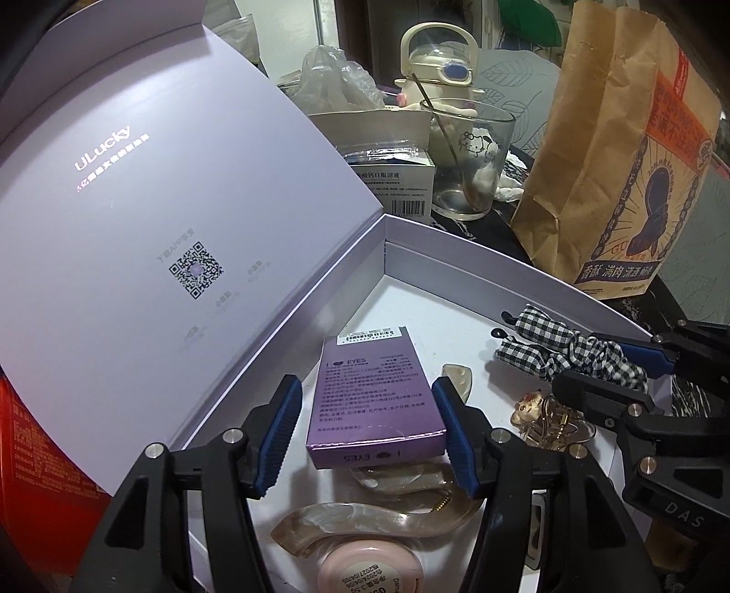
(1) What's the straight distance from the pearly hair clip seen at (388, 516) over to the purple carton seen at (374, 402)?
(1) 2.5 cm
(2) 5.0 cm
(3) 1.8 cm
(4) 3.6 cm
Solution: (2)
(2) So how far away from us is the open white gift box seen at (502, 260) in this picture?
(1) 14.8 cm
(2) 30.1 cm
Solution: (1)
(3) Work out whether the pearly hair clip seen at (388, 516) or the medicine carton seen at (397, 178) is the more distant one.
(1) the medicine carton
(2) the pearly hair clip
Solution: (1)
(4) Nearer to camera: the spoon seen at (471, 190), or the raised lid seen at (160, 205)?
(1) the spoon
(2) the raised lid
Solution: (2)
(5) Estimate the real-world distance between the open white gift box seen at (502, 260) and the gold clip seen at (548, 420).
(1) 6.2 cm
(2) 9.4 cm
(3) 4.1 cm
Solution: (2)
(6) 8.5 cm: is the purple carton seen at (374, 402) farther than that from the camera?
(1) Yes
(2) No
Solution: (1)
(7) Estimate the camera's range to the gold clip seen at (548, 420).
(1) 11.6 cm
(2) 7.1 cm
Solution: (1)
